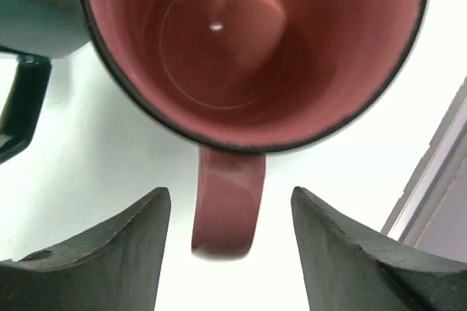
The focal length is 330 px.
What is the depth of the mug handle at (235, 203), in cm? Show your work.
Actual size ≈ 1.8 cm
Endpoints: (196, 200), (258, 205)
Size in the image = √((258 − 196)² + (205 − 200)²) = 62 px
Distance from the camera = focal length × actual size ÷ size in the image = 330 × 1.8 ÷ 62 = 9.6 cm
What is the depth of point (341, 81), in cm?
11.0
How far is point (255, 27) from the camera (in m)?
0.182
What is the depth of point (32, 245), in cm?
20.0
